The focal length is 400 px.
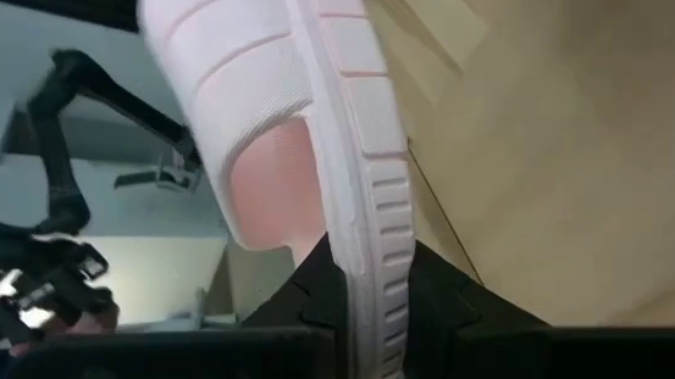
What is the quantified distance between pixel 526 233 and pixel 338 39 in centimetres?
21.6

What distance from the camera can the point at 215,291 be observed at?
428.0 centimetres

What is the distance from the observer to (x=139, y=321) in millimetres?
3832

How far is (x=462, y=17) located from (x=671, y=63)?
0.725 feet

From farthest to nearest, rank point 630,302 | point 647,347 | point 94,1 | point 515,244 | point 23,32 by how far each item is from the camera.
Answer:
1. point 23,32
2. point 94,1
3. point 515,244
4. point 630,302
5. point 647,347

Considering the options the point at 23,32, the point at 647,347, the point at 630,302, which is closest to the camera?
the point at 647,347

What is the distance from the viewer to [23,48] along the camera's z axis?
3712 millimetres

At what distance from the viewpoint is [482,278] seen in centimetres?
28.5

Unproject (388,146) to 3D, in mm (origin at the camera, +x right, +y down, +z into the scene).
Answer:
(11, -9, 85)

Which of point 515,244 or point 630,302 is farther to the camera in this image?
point 515,244

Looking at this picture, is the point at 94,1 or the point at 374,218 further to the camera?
the point at 94,1

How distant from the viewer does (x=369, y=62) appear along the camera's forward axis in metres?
0.089

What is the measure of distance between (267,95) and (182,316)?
432.1 centimetres

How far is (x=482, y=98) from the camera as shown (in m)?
0.295

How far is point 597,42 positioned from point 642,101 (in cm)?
4.5

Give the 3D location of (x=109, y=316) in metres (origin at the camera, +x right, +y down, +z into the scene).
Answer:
(-0.294, 0.163, 0.512)

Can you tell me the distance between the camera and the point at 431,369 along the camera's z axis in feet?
0.235

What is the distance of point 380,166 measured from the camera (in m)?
0.084

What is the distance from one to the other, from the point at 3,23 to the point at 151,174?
185.4 cm

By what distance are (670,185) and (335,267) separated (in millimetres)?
198

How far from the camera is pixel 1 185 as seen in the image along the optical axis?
12.057 ft

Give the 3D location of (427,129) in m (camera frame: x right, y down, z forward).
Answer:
(0.079, -0.053, 0.347)
